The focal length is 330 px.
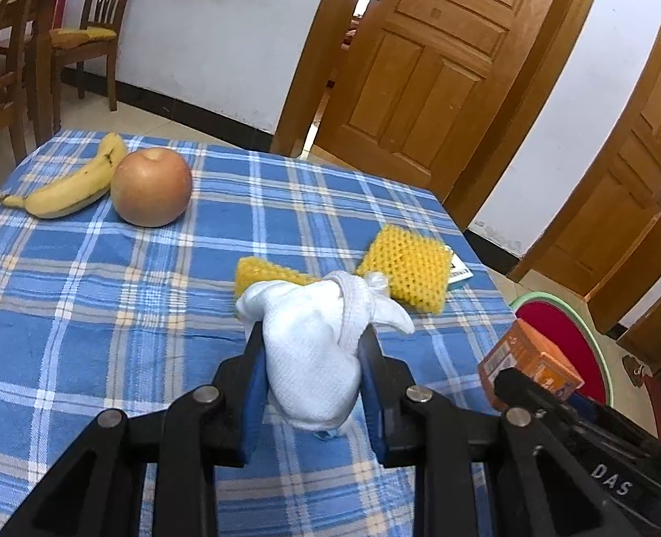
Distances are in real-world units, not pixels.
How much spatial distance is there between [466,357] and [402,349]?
0.071 metres

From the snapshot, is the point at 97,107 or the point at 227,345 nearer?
the point at 227,345

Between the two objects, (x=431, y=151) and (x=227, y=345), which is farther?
(x=431, y=151)

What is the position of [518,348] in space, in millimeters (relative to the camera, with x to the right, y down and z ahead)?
(106, 46, 162)

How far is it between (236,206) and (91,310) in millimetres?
174

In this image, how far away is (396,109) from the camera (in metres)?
1.471

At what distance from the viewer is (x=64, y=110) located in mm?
1207

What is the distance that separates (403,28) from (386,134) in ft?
1.818

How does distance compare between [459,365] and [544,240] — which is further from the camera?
[544,240]

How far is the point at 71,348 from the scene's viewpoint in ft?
0.520

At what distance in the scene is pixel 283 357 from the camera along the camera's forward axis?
3.82 inches

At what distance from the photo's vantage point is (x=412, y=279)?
28.7 cm

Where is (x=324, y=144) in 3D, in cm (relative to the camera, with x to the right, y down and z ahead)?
(-3.2, -67.4, 171.3)

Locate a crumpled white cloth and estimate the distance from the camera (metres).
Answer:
(317, 354), 0.098 metres

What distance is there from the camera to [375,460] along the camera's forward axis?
0.622ft

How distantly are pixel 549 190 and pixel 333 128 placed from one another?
3.730ft

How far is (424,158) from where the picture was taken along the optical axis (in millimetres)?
1542

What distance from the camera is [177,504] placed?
43 mm
